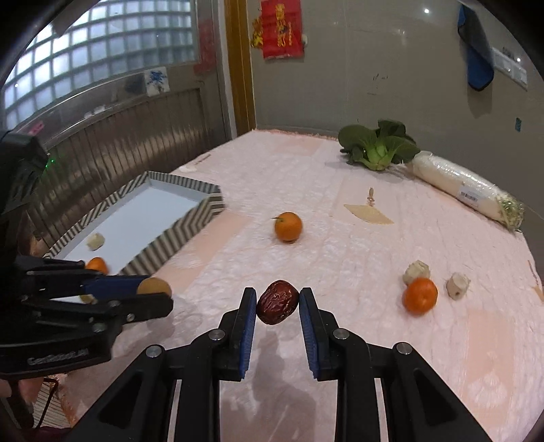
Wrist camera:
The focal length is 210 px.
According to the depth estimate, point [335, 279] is twenty centimetres from the camera.
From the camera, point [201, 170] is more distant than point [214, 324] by twenty-five centimetres.
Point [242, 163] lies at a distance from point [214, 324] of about thirty-five centimetres.
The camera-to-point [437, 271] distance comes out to nineteen centimetres.
